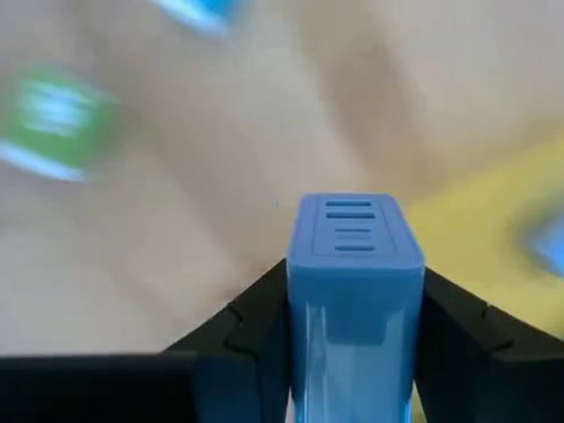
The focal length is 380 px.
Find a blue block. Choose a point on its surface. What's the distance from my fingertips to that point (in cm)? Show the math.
Where the fingertips would meet: pixel (353, 276), depth ≈ 10.9 cm
Blue block: pixel (356, 264), depth ≈ 7.0 cm
Forward = object depth − fingertip depth = 7.0 − 10.9 = -3.9 cm
Right of the fingertips ≈ -0.3 cm
Down from the fingertips ≈ -0.9 cm
Straight-line distance = √(forward² + right² + down²) = √((-3.9)² + (-0.3)² + (-0.9)²) = 4.0 cm
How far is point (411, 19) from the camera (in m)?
0.21
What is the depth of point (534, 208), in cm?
27.3
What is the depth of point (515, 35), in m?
0.23
